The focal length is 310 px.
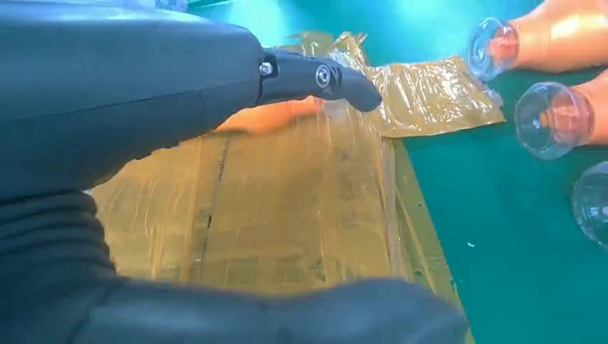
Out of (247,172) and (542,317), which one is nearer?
(542,317)

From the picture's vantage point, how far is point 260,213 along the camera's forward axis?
25.7 cm

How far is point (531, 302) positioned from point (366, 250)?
104 mm

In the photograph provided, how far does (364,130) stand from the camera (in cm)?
29.0

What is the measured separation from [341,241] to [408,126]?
13.0 cm

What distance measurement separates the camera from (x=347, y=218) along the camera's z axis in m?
0.240

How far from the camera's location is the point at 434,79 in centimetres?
31.4

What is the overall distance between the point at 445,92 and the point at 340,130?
4.40 inches

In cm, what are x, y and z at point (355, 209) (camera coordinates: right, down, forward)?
(3.7, 2.8, 24.3)

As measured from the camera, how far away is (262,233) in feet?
0.808

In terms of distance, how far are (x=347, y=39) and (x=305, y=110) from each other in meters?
0.133

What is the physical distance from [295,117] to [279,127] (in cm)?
2.0

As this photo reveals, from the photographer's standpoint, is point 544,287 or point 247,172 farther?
point 247,172

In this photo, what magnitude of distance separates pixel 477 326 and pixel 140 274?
0.246m

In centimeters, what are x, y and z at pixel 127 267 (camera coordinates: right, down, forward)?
(-14.9, 7.8, 25.1)

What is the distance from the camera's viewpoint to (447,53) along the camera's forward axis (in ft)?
1.126

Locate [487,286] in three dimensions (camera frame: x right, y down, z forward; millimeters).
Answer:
(116, 73, 197)

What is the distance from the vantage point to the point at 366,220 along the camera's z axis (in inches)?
9.33

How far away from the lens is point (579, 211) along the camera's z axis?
0.688ft

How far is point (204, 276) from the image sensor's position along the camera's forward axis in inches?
9.20
